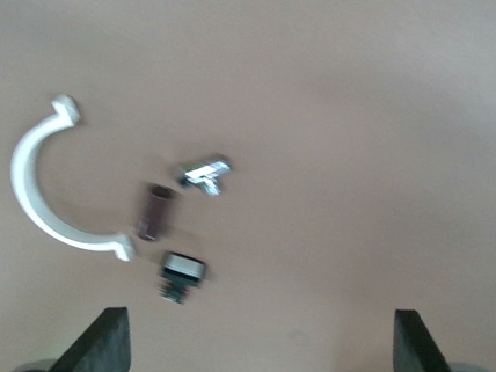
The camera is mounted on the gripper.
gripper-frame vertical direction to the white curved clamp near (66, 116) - Up
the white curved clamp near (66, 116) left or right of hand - Left
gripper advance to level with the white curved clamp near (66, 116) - 12.5 inches
